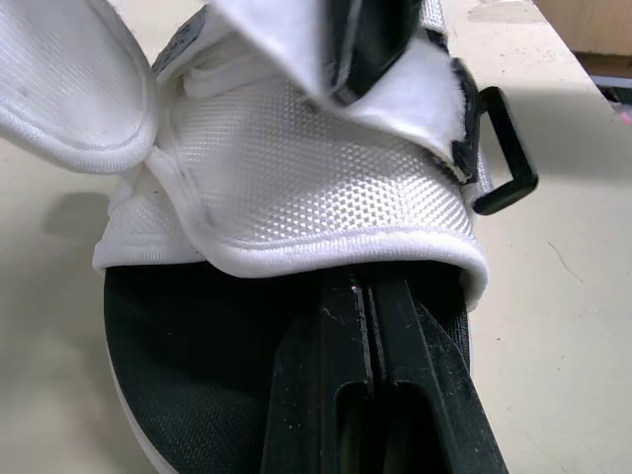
**Question:** How big is the depth gap between point column 510, row 23 and point column 203, row 149 in centimetres? No need to be exact. Just the number.
**Answer:** 24

**Question:** Are the camera and point column 392, row 201 separated by more than 3.6 centimetres?
**Answer:** Yes

**Question:** how far away is point column 192, row 335 from the camera in this shot
Give it in centimetres. No need to be exact. Just the number.
**Answer:** 10

**Question:** Please verify whether the lens is less than 5 centimetres from point column 196, row 196.
**Answer:** No

**Question:** What's the range from the camera to point column 103, row 56 in centimetres? No need to be exact. Just the number.
**Answer:** 11

